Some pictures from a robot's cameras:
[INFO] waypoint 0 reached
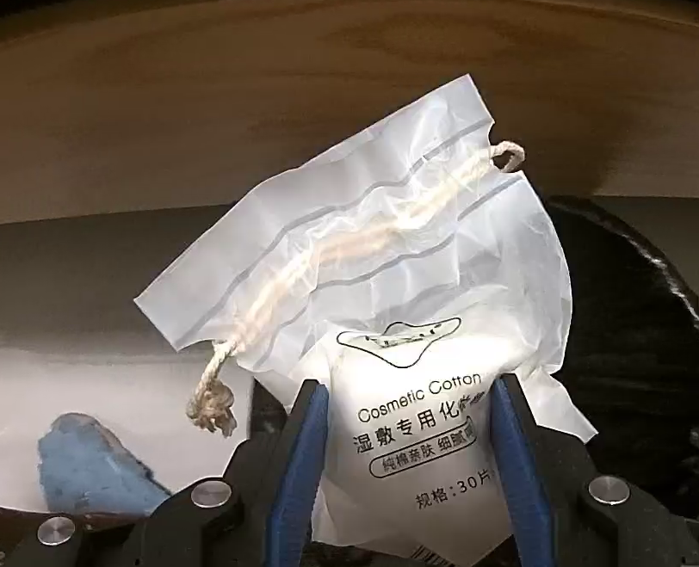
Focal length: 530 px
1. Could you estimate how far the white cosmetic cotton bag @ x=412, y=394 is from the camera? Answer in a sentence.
The distance between the lens and the white cosmetic cotton bag @ x=412, y=394 is 112 mm.
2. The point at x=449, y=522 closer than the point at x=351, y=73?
yes
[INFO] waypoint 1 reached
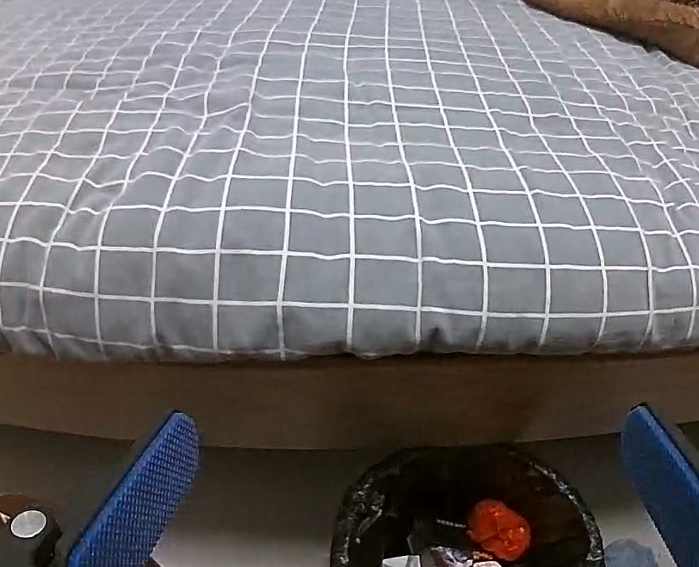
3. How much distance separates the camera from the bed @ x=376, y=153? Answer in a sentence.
The picture puts the bed @ x=376, y=153 at a depth of 457 mm.
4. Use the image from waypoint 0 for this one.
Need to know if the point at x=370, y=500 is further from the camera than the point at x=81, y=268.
no
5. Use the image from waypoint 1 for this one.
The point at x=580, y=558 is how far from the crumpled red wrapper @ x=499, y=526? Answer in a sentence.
In the real scene, the crumpled red wrapper @ x=499, y=526 and the point at x=580, y=558 are separated by 122 mm, point to point.
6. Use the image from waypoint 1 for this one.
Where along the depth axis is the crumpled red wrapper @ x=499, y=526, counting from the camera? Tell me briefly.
The depth of the crumpled red wrapper @ x=499, y=526 is 576 mm.
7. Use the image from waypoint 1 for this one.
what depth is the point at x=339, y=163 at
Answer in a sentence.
Seen from the camera, the point at x=339, y=163 lies at a depth of 443 mm.
